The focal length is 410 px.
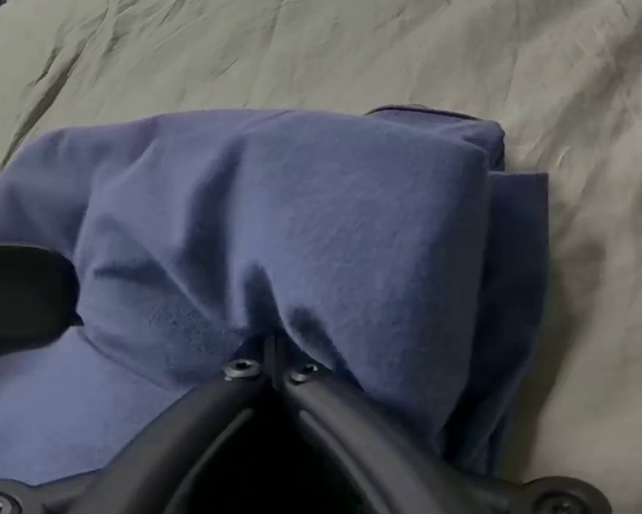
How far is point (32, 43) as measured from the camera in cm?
37.4

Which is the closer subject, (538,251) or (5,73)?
(538,251)

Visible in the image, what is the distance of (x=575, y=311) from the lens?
99mm

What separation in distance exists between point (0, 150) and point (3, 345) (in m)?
0.244

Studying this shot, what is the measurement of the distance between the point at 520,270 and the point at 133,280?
105 mm

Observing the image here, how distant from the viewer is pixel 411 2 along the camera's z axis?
0.537 feet

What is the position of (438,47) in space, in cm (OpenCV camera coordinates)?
(5.0, -8.3, 14.8)

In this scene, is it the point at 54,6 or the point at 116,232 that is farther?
the point at 54,6

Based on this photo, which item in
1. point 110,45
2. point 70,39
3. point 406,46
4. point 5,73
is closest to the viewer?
point 406,46

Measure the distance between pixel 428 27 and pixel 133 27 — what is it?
0.760 ft

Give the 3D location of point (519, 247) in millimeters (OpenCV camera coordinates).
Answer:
(50, -1, 98)

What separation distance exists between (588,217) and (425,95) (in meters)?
0.074

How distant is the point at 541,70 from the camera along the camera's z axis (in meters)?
0.128

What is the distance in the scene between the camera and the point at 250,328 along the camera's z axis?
101 millimetres

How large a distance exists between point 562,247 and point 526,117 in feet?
0.156

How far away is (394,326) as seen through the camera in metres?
0.080

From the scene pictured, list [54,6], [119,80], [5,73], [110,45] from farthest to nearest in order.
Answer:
[54,6], [5,73], [110,45], [119,80]

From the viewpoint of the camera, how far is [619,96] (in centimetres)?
11.3

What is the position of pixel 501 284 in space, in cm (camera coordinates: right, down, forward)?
(4.5, 0.8, 9.8)

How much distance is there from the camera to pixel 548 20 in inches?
5.26

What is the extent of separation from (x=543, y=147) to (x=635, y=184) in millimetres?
33

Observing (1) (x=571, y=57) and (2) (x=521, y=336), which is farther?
(1) (x=571, y=57)

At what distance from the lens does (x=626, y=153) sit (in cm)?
10.7
